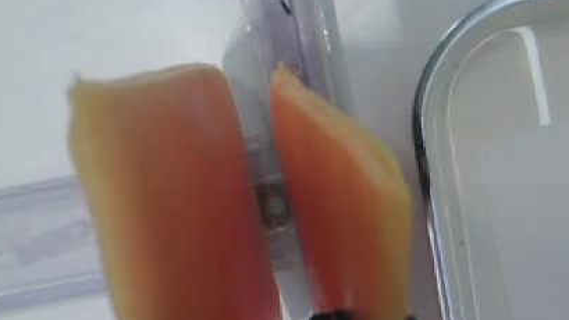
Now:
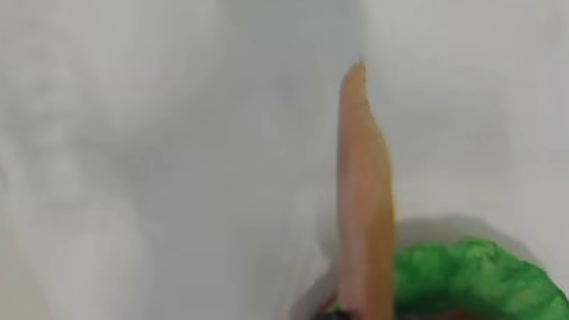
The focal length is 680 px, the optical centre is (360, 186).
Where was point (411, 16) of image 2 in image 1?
out of view
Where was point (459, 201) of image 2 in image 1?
out of view
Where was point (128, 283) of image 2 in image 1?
out of view
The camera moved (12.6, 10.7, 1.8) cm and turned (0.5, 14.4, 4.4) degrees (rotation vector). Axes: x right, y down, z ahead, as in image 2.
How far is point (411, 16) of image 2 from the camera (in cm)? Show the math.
Same point in image 1: out of view, so can't triangulate
Estimated depth ~ 23.2 cm
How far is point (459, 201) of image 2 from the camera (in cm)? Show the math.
Same point in image 1: out of view, so can't triangulate
Estimated depth ~ 25.6 cm
